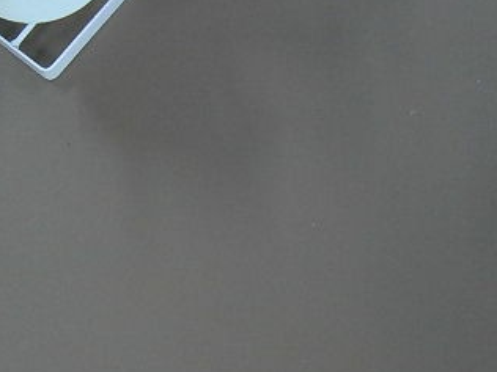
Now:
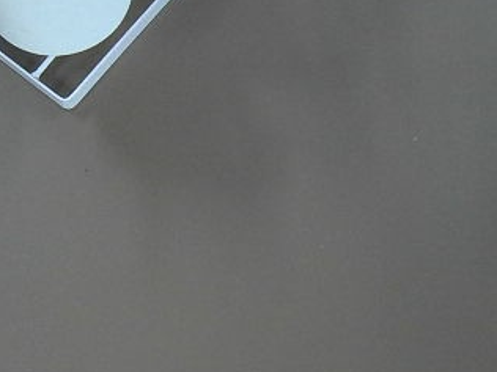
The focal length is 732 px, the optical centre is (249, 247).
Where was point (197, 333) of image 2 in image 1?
[185, 314]
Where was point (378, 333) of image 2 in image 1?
[372, 314]
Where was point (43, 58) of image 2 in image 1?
[22, 26]
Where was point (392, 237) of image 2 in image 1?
[388, 215]
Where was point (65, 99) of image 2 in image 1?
[46, 69]
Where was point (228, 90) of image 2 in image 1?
[219, 60]
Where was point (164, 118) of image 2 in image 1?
[151, 89]
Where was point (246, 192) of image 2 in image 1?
[236, 167]
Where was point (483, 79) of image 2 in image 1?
[485, 49]
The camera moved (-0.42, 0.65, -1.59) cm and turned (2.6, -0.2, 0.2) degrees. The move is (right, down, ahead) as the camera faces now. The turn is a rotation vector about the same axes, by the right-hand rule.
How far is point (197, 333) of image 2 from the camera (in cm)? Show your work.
Match in image 1: (185, 314)
Lens distortion: small
Without the rotation = (185, 314) rotated by (-2.6, 0.2, -0.2) degrees = (188, 348)
Disparity in y = 348 - 333 = 15 px
Pixels from centre = 348 - 247 = 101 px
Depth = (focal length × move down - pixels from centre × move ahead) / disparity = (732 × 0.65 - 101 × (-1.59)) / 15 = (475.8 - (-160.59)) / 15 = 636.39 / 15 = 42.4 cm
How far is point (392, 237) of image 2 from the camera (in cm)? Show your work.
Match in image 1: (388, 215)
Lens distortion: small
Without the rotation = (388, 215) rotated by (-2.6, 0.2, -0.2) degrees = (390, 248)
Disparity in y = 248 - 237 = 11 px
Pixels from centre = 248 - 247 = 1 px
Depth = (focal length × move down - pixels from centre × move ahead) / disparity = (732 × 0.65 - 1 × (-1.59)) / 11 = (475.8 - (-1.59)) / 11 = 477.39 / 11 = 43.4 cm
